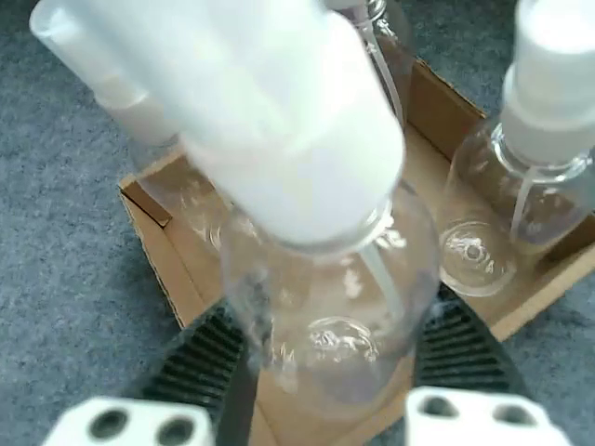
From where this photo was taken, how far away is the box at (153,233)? ~21.8 centimeters
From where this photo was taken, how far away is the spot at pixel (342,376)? ~10.0 centimeters
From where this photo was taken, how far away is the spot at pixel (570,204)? ~11.7 centimeters
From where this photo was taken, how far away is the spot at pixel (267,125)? ~6.1 centimeters
